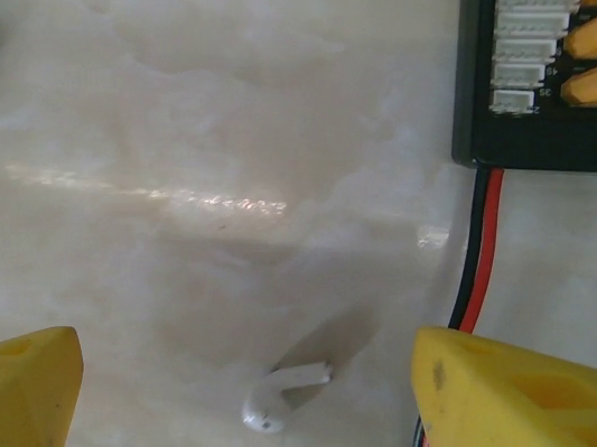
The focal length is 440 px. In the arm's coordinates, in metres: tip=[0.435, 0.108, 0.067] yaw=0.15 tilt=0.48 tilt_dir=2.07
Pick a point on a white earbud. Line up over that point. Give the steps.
White earbud: pixel (277, 404)
Spot straight below the gripper: (274, 286)
Gap right in the picture ≈ 0.001 m
Gap up in the picture ≈ -0.042 m
Picture right, in the arm's axes = (cos(yaw), sin(yaw)) = (cos(0.15), sin(0.15)) = (0.989, 0.149)
Picture up, in the arm's axes = (-sin(yaw), cos(yaw)) = (-0.149, 0.989)
Move = gap right × picture right + gap up × picture up = 0.001 × (0.989, 0.149) + (-0.042) × (-0.149, 0.989) = (0.007, -0.041) m
Goal = tip + move = (0.435, 0.108) + (0.007, -0.041) = (0.442, 0.067) m
Distance to move = √(0.007² + (-0.041)²) = 0.042 m
Lined up already (within 0.02 m)? 0.042 ≥ 0.02, so no
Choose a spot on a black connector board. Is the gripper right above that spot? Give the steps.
Black connector board: pixel (534, 33)
Spot straight below the gripper: (274, 286)
Gap right in the picture ≈ 0.074 m
Gap up in the picture ≈ 0.076 m
Picture right, in the arm's axes = (cos(yaw), sin(yaw)) = (cos(0.15), sin(0.15)) = (0.989, 0.149)
Picture up, in the arm's axes = (-sin(yaw), cos(yaw)) = (-0.149, 0.989)
Move = gap right × picture right + gap up × picture up = 0.074 × (0.989, 0.149) + 0.076 × (-0.149, 0.989) = (0.062, 0.086) m
Goal = tip + move = (0.435, 0.108) + (0.062, 0.086) = (0.497, 0.194) m
Distance to move = √(0.062² + 0.086²) = 0.106 m
Lined up (within 0.02 m)? 0.106 ≥ 0.02, so no
